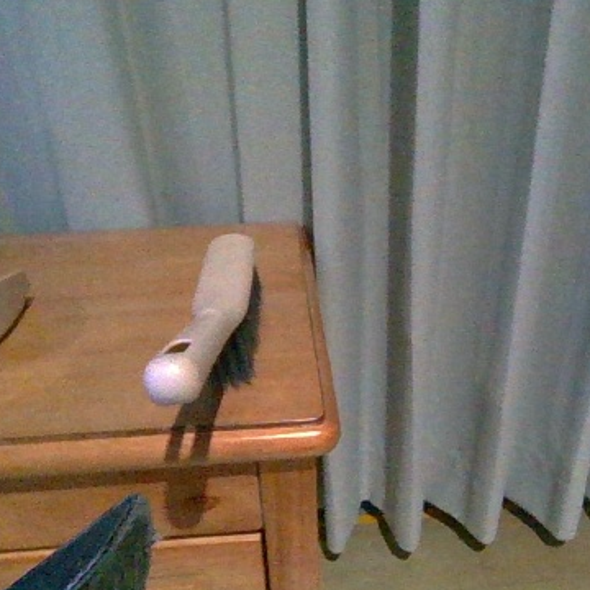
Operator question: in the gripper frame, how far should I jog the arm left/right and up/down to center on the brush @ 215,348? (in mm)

86 millimetres left / 95 millimetres down.

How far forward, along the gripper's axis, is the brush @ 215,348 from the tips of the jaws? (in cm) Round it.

24 centimetres.

